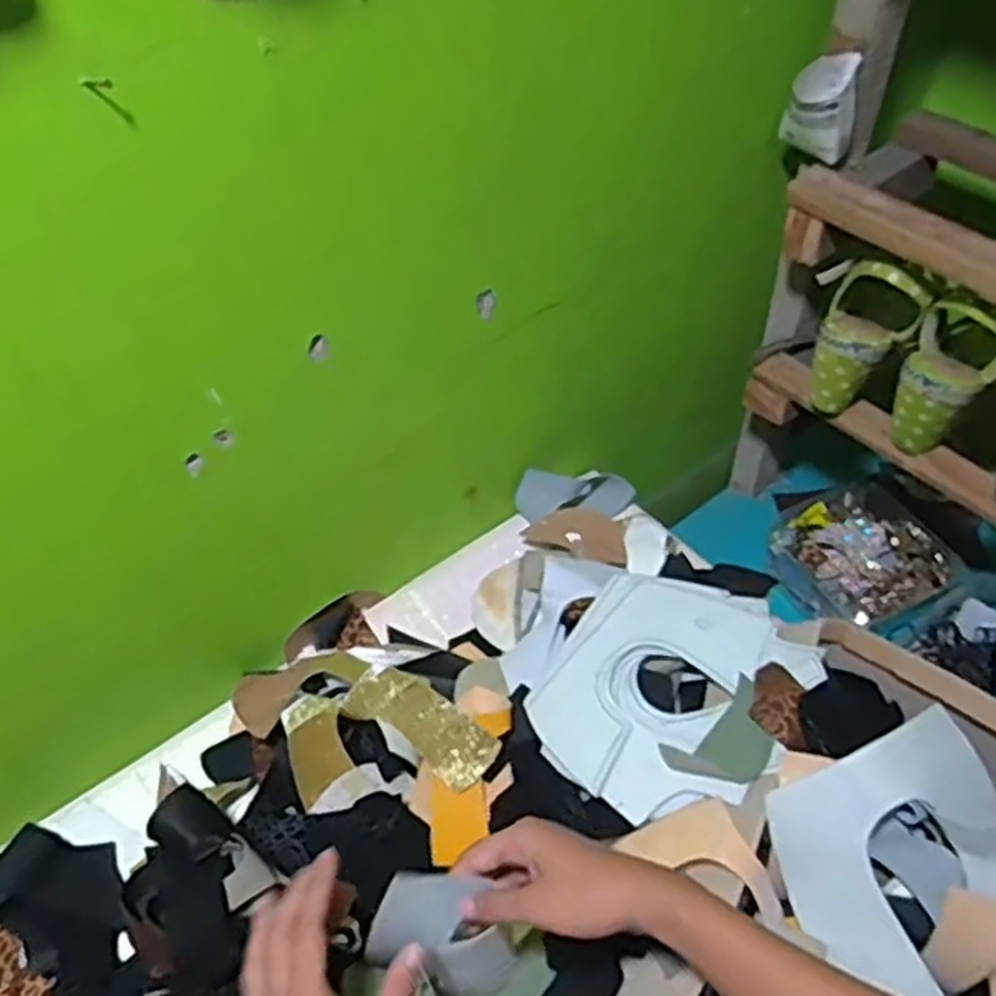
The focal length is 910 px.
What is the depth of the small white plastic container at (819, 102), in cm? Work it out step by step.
Edges: (854, 51), (826, 166)
Actual span ≈ 10.1 cm
Span in pixels = √((854 − 826)² + (166 − 51)²) = 118 px
Depth = focal length × actual span / span in pixels = 910 × 10.1 / 118 = 77.9 cm
